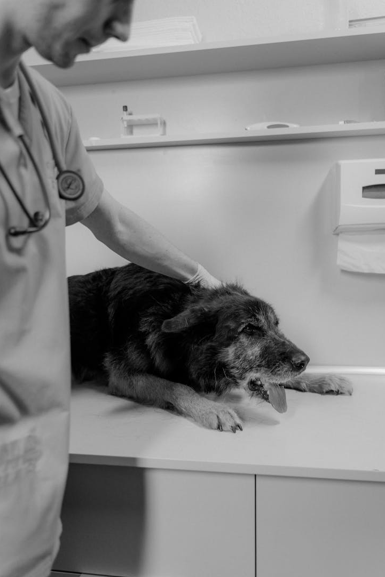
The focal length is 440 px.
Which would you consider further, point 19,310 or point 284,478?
point 284,478

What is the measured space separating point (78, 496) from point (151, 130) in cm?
119

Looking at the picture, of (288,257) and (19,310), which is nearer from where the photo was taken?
(19,310)

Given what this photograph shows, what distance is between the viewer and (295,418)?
1038 millimetres

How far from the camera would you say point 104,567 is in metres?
0.85

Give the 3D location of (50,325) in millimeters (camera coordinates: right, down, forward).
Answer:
(-197, 52, 609)

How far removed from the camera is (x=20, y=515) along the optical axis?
0.55m

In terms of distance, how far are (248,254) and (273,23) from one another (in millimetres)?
810

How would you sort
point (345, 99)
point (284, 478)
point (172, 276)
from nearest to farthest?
point (284, 478) → point (172, 276) → point (345, 99)

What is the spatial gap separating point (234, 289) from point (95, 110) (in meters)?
0.89

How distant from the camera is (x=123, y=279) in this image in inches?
52.8

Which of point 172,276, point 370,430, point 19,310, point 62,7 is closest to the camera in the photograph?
point 62,7

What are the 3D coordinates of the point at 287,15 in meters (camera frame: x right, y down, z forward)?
(0.33, -0.95, 1.53)

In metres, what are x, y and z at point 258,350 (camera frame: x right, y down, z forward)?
(0.17, 0.16, 1.15)

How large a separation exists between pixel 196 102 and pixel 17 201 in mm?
1189

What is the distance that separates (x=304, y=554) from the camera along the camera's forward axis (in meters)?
0.77

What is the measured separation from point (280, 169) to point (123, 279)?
2.15 ft

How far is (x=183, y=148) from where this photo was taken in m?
1.54

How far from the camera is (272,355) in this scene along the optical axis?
1.13 meters

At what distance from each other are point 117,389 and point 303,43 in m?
1.17

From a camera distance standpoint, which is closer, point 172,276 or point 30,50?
point 172,276

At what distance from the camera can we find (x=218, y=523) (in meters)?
0.79

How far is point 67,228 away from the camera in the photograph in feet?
5.50
